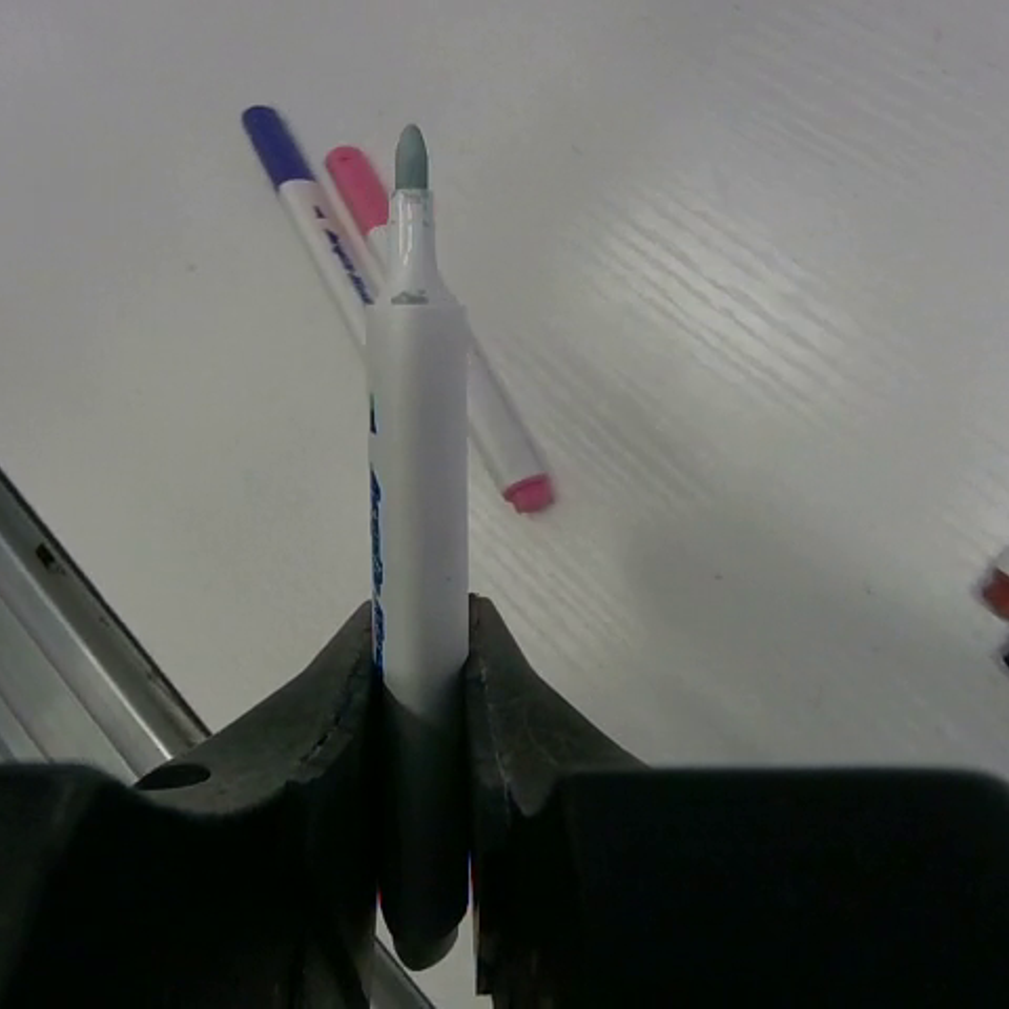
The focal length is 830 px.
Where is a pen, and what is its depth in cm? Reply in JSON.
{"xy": [419, 326], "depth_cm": 10.2}
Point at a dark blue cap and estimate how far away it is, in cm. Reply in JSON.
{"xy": [265, 127], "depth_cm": 25.7}
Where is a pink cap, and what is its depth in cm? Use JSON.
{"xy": [358, 183], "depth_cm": 24.4}
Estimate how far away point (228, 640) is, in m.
0.27
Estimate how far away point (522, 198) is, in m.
0.23
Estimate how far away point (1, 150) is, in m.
0.32
